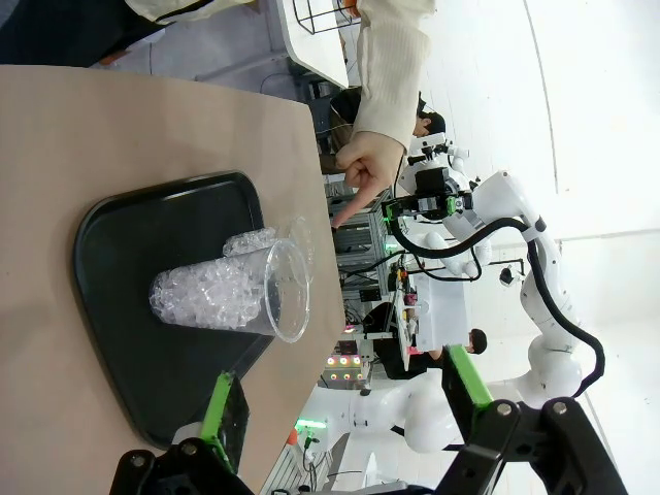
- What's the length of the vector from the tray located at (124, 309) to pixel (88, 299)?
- about 48 mm
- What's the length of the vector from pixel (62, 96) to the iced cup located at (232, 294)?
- about 237 mm
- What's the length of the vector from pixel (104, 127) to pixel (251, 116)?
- about 314 mm
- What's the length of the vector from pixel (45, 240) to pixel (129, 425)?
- about 191 mm
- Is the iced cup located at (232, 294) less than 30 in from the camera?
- yes
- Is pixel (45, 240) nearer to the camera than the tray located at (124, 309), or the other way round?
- pixel (45, 240)
